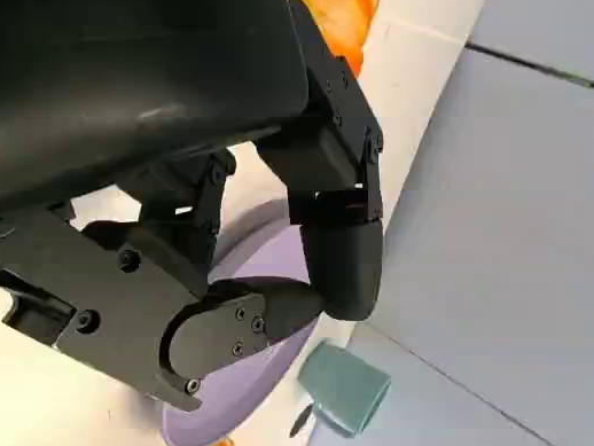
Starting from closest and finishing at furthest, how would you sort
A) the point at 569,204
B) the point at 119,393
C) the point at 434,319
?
the point at 119,393 → the point at 569,204 → the point at 434,319

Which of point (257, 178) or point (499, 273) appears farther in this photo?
point (499, 273)

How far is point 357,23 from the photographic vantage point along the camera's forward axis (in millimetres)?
214

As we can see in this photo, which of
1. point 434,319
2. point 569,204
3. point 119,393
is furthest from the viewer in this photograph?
point 434,319

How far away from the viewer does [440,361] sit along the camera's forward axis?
57.8cm

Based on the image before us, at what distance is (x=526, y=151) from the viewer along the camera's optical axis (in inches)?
18.55

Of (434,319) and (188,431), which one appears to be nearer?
(188,431)

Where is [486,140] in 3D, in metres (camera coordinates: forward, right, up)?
(0.493, 0.210, 0.092)

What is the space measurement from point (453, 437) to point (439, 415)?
3.3cm

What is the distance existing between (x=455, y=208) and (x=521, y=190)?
2.95 inches

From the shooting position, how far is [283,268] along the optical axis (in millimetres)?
349

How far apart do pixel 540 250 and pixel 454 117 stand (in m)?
0.18

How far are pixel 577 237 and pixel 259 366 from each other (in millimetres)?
348

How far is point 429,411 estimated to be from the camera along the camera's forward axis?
1.970ft

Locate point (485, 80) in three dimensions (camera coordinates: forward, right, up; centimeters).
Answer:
(48.3, 20.5, 15.5)

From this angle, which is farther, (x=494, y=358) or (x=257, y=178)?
(x=494, y=358)

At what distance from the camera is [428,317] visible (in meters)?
0.58

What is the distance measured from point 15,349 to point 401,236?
18.10 inches

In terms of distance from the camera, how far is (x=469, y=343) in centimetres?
54.9

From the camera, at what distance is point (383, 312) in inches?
24.29

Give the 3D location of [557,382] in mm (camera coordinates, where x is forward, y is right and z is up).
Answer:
(493, 295, -181)

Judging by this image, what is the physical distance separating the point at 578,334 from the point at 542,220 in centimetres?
13.0

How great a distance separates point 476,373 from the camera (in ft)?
1.81
